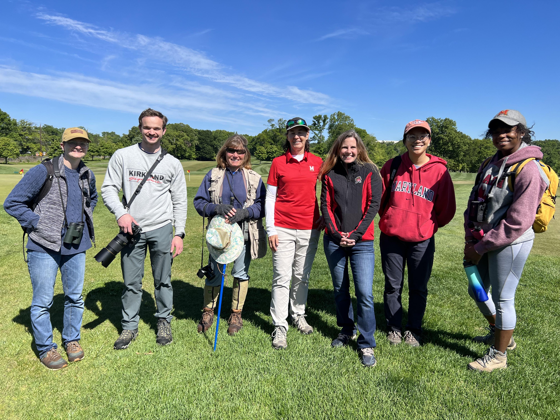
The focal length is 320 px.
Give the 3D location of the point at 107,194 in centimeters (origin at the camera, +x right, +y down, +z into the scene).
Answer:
(-187, -16, 343)

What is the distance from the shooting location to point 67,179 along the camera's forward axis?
10.6 feet

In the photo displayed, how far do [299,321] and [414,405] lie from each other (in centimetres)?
160

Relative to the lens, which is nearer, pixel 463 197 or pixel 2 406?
pixel 2 406

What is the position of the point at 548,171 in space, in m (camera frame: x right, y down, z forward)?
(2.42, -0.35, 2.86)

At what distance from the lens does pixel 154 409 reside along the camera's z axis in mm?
2639

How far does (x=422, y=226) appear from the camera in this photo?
3.40 meters

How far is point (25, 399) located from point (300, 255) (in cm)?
288

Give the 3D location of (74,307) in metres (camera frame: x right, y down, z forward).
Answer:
(-2.24, 1.06, 3.44)

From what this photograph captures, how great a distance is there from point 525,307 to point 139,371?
523cm

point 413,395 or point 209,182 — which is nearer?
point 413,395

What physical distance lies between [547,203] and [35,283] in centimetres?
485

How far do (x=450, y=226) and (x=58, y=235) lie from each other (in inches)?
487

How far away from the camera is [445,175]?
345 centimetres

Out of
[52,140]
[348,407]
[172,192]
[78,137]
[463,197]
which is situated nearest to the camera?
[348,407]

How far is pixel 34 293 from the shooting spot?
3205 millimetres

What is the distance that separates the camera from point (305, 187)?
3.60m

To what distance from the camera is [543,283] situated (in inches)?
226

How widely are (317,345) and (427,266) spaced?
1.51 metres

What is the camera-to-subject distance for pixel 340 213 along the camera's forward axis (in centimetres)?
341

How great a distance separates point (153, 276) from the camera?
3.77 meters

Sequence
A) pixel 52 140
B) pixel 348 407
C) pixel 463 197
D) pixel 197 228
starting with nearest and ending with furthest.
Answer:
1. pixel 348 407
2. pixel 197 228
3. pixel 463 197
4. pixel 52 140

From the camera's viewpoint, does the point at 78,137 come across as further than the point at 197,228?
No
